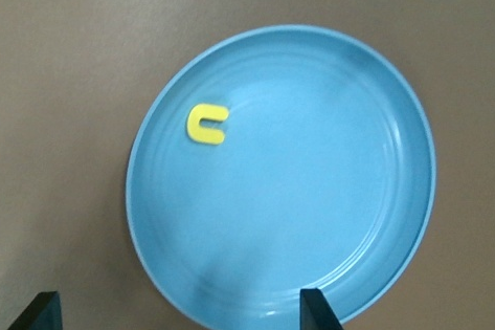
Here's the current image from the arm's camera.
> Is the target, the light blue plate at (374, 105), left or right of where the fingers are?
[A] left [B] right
[B]
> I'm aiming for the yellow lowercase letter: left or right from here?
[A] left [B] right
[B]
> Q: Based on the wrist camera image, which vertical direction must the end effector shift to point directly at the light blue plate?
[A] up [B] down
[A]
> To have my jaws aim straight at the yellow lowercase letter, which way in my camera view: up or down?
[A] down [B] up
[B]
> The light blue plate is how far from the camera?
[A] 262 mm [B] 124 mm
[A]
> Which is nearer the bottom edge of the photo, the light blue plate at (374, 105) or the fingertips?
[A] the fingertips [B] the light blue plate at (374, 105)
[A]
